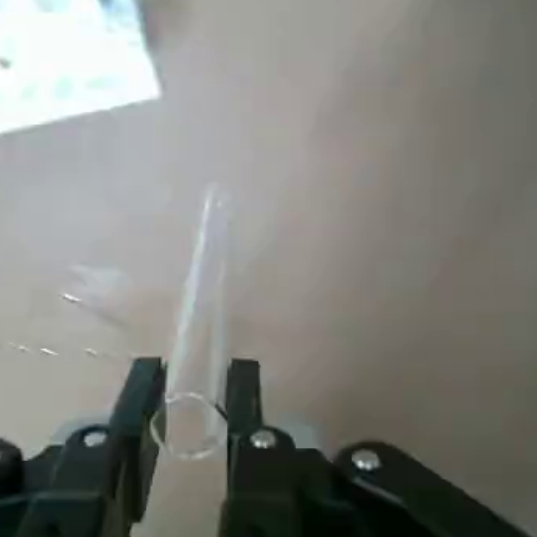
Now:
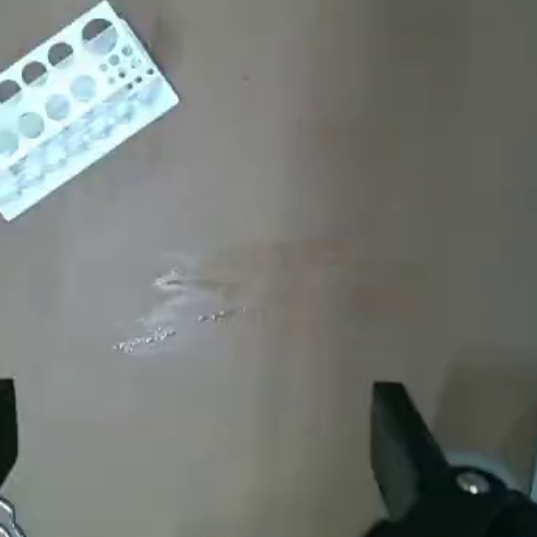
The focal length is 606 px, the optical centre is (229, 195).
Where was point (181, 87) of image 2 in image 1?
[168, 73]
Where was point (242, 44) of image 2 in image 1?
[266, 48]
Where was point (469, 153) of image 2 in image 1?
[493, 297]
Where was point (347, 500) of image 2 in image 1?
out of view
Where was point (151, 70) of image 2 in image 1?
[135, 37]
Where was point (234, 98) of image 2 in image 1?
[229, 114]
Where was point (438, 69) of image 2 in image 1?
[505, 182]
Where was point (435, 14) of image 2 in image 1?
[535, 111]
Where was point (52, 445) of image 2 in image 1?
out of view
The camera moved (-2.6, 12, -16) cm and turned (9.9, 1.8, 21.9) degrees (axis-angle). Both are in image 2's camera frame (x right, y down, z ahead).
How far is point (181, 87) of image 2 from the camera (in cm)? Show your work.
Match in image 1: (168, 73)
Lens distortion: small
Without the rotation = (168, 73) rotated by (-9.9, -1.8, -21.9) degrees = (129, 211)
Parallax in y = 211 − 87 = 124 px
Pixels from centre = 211 − 195 = 16 px
Depth = (focal length × move down − pixels from centre × move ahead) ÷ parallax = (606 × 12 − 16 × (-16)) ÷ 124 = (7272 − (-256)) ÷ 124 = 7528 ÷ 124 = 60.7 cm
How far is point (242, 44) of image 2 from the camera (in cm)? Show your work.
Match in image 1: (266, 48)
Lens distortion: small
Without the rotation = (266, 48) rotated by (-9.9, -1.8, -21.9) degrees = (210, 154)
Parallax in y = 154 − 44 = 110 px
Pixels from centre = 154 − 195 = -41 px
Depth = (focal length × move down − pixels from centre × move ahead) ÷ parallax = (606 × 12 − (-41) × (-16)) ÷ 110 = (7272 − 656) ÷ 110 = 6616 ÷ 110 = 60.1 cm
